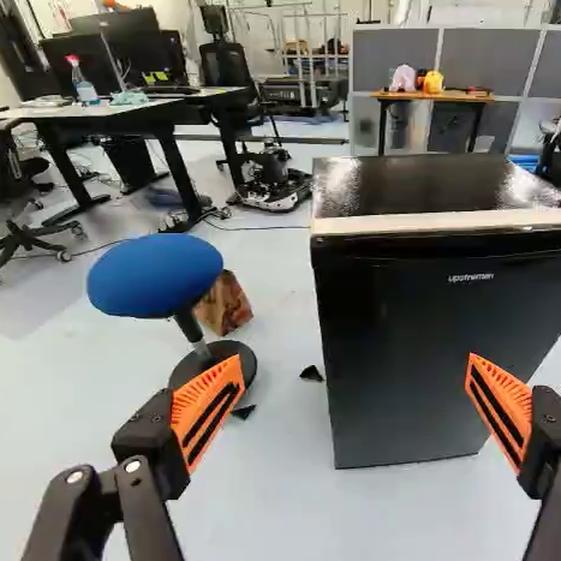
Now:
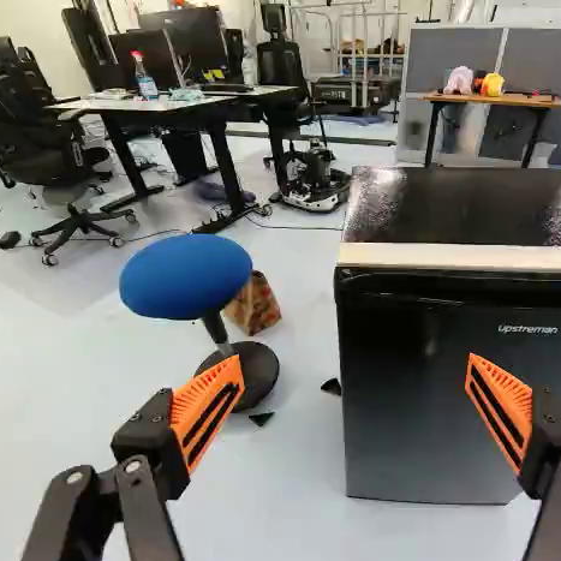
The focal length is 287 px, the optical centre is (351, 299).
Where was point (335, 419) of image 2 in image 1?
[318, 402]
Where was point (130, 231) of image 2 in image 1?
[77, 244]
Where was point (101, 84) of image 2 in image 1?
[29, 93]
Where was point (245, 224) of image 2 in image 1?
[205, 227]
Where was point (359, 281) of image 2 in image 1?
[332, 247]
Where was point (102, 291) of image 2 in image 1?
[56, 307]
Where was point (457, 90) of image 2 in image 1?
[401, 88]
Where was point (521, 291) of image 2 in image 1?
[465, 245]
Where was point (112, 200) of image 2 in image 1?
[54, 213]
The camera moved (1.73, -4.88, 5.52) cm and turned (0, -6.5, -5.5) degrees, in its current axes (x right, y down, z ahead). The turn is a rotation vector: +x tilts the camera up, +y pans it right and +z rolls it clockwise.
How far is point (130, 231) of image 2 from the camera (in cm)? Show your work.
Same point in image 1: (77, 244)
Lens distortion: small
Corrected for the turn = (77, 244) rotated by (0, 6.5, 5.5) degrees = (139, 227)
Parallax in x = 139 − 130 = 9 px, too small to triangulate
Depth by eye ≈ 215.5 cm
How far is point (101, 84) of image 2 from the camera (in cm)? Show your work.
Same point in image 1: (29, 93)
Lens distortion: too large to triangulate
Depth by eye ≈ 320.6 cm
